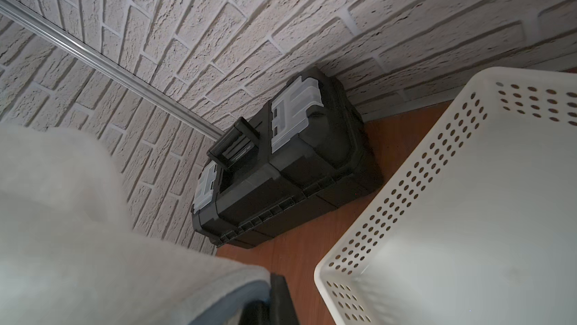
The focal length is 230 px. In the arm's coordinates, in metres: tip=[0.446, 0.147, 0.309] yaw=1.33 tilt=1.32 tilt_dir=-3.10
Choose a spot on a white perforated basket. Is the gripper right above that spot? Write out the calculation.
White perforated basket: at (463, 275)
Where the gripper would land: (270, 291)
Gap right in the image ≈ 0.019 m
Gap up in the image ≈ 0.062 m
Image right, in the arm's axes = (cos(yaw), sin(yaw)) = (cos(1.33), sin(1.33)) = (0.238, 0.971)
Image up, in the arm's axes = (-sin(yaw), cos(yaw)) = (-0.971, 0.238)
Move = gap right * image right + gap up * image up = 0.019 * (0.238, 0.971) + 0.062 * (-0.971, 0.238) = (-0.056, 0.033) m
Goal = tip + move = (0.446, 0.147) + (-0.056, 0.033) = (0.390, 0.180) m
Distance to move = sqrt((-0.056)^2 + 0.033^2) = 0.065 m
Lined up (within 0.02 m)? 0.065 >= 0.02, so no
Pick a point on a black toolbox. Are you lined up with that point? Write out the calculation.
Black toolbox: at (292, 164)
Where the gripper would land: (270, 291)
Gap right in the image ≈ -0.100 m (measured in the arm's xy plane; from this camera angle, the point appears right of the landing spot)
Gap up in the image ≈ 0.208 m
Image right, in the arm's axes = (cos(yaw), sin(yaw)) = (cos(1.33), sin(1.33)) = (0.238, 0.971)
Image up, in the arm's axes = (-sin(yaw), cos(yaw)) = (-0.971, 0.238)
Move = gap right * image right + gap up * image up = -0.100 * (0.238, 0.971) + 0.208 * (-0.971, 0.238) = (-0.226, -0.048) m
Goal = tip + move = (0.446, 0.147) + (-0.226, -0.048) = (0.220, 0.099) m
Distance to move = sqrt((-0.226)^2 + (-0.048)^2) = 0.231 m
Lined up (within 0.02 m)? 0.231 >= 0.02, so no
